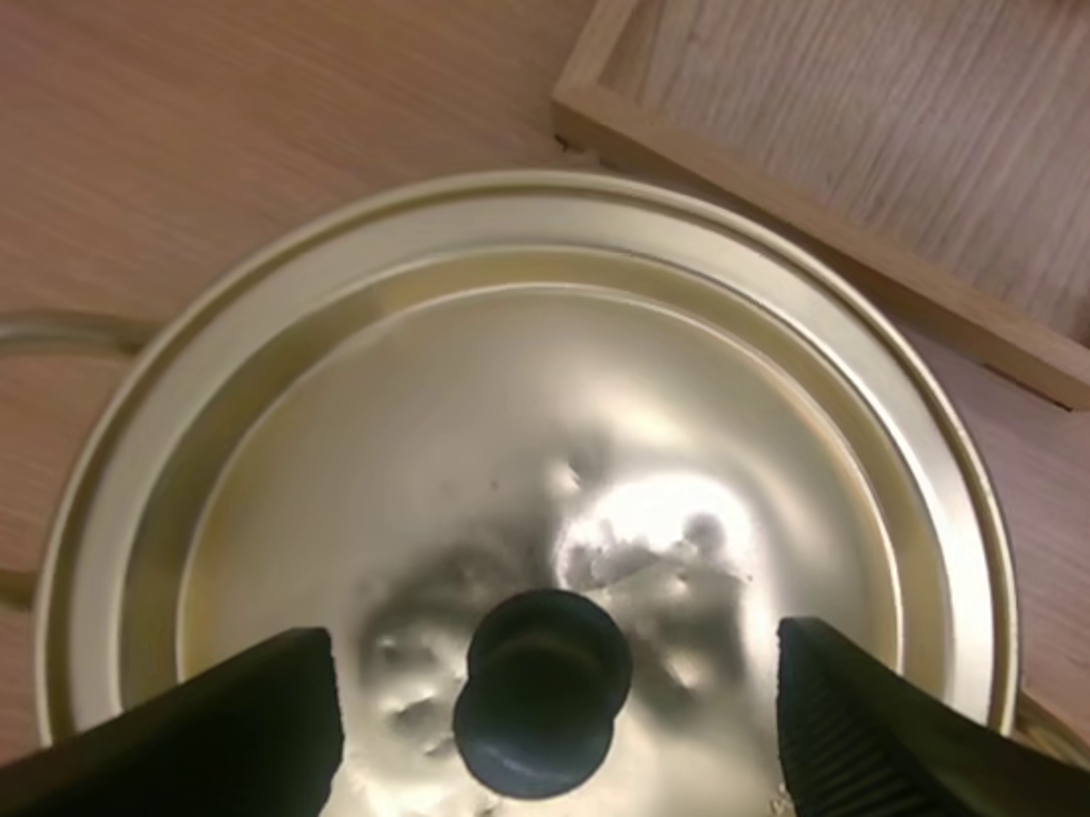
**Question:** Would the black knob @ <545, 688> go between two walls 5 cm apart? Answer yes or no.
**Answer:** yes

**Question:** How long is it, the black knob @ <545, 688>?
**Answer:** 3.5 cm

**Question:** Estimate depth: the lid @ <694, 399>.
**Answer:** 14.1 cm

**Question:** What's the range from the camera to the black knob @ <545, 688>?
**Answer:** 11.3 cm

